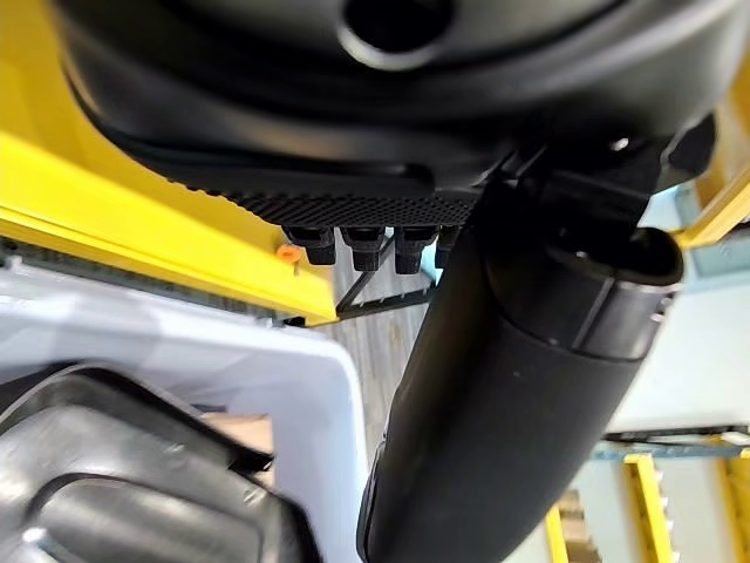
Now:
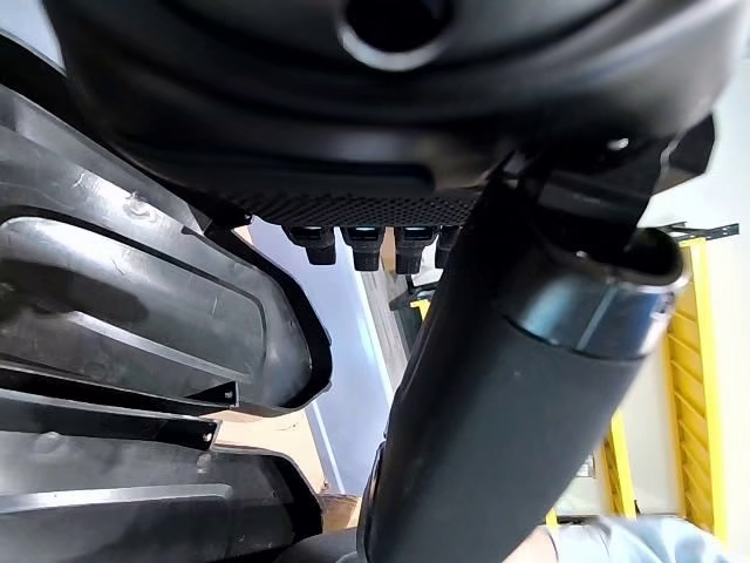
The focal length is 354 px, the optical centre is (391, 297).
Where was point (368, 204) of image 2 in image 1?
on the gripper
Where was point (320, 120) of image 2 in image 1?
on the gripper
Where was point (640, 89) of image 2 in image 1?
on the gripper
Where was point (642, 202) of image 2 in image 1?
on the gripper
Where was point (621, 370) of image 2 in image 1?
on the gripper
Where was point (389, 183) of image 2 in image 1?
on the gripper
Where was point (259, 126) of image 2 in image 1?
on the gripper
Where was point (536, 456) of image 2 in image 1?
on the gripper
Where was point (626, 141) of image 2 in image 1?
on the gripper
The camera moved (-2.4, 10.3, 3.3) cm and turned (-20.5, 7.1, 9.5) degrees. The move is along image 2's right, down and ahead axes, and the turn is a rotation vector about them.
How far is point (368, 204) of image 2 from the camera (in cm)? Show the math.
Match in image 1: it moves with the camera, so can't triangulate
Depth ≈ 8.3 cm
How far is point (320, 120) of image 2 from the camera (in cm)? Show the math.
Match in image 1: it moves with the camera, so can't triangulate
Depth ≈ 5.2 cm
